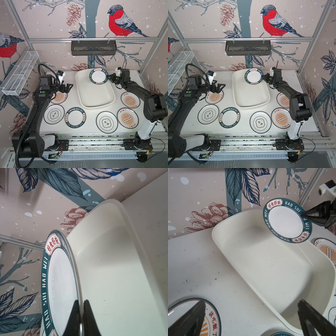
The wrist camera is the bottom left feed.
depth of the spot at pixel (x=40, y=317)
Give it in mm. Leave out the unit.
703
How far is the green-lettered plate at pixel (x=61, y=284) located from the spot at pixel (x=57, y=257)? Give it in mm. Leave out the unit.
46
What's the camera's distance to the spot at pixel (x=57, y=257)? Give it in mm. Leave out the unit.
170
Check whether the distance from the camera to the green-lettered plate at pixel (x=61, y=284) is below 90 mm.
no
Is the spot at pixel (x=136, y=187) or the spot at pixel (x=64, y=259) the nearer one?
spot at pixel (x=64, y=259)
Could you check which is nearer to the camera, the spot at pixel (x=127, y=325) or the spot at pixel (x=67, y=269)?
spot at pixel (x=67, y=269)
